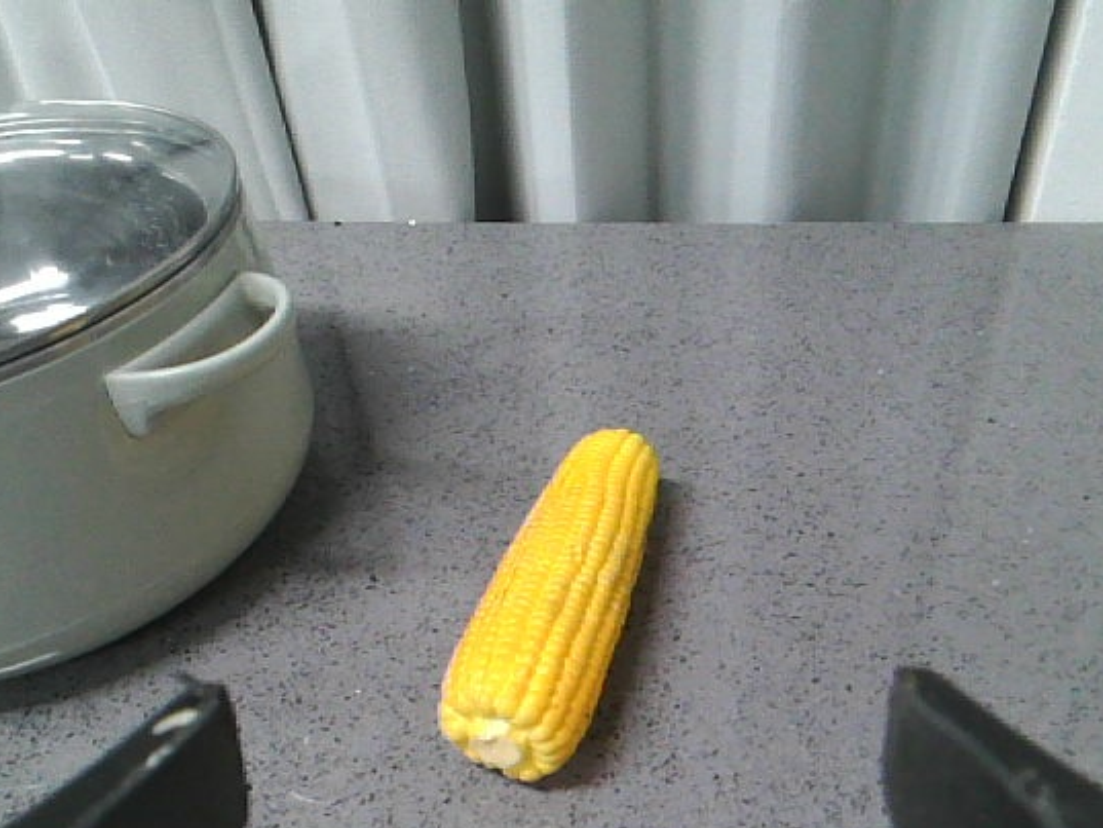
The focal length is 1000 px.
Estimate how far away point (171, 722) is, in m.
0.099
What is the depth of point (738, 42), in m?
0.583
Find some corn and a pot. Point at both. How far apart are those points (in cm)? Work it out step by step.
Corn: pixel (522, 683), depth ≈ 31.4 cm
Pot: pixel (103, 385), depth ≈ 31.2 cm
Difference in the image plane ≈ 15.9 cm
Depth difference = 31.4 - 31.2 = 0.2 cm
Straight-line distance = sqrt(difference in the image plane^2 + depth difference^2) = sqrt(15.9^2 + 0.2^2) = 15.9 cm
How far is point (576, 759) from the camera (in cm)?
34.2
